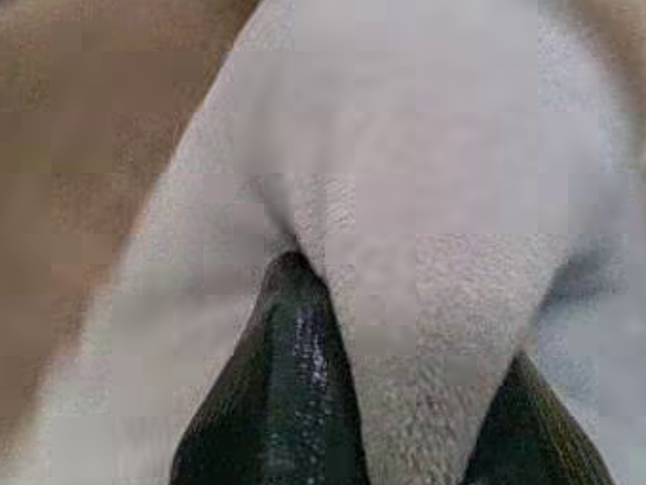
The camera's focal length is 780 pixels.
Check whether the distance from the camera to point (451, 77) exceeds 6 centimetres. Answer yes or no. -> Yes.
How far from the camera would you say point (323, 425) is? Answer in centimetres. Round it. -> 6 centimetres.
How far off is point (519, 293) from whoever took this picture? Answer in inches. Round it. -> 3 inches.
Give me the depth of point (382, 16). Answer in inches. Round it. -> 4 inches.
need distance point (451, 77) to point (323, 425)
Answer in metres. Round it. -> 0.05 metres.
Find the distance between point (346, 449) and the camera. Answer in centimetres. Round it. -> 6 centimetres.
